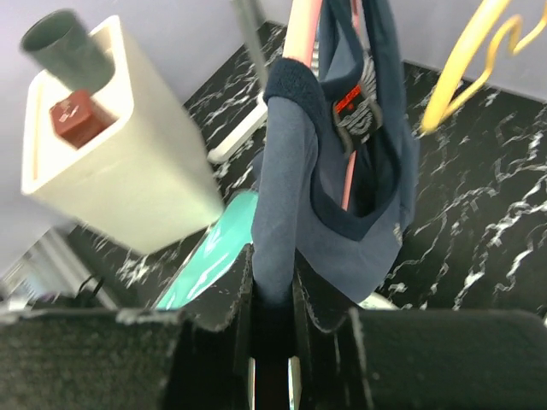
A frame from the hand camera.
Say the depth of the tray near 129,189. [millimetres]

Its depth is about 494 millimetres.

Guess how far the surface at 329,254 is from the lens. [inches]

Close to 6.9 inches.

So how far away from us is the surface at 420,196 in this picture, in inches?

I'd estimate 21.8 inches.

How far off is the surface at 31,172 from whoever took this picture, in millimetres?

Close to 457 millimetres.

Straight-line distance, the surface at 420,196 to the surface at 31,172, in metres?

Around 0.585 metres.

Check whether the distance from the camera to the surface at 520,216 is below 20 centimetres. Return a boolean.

False

